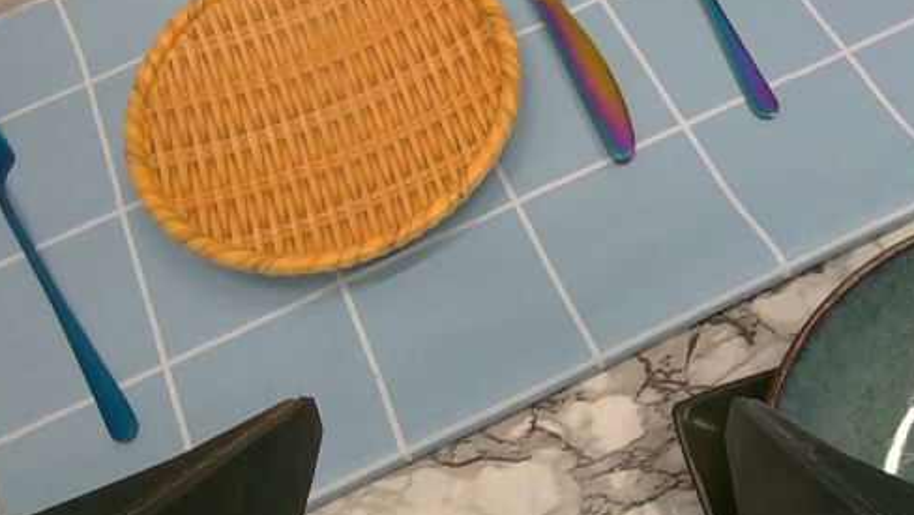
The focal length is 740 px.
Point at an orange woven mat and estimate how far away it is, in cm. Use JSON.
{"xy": [324, 94], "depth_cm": 33.7}
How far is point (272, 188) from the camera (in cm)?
31.8
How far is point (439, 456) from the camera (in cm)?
28.5
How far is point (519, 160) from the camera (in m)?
0.324
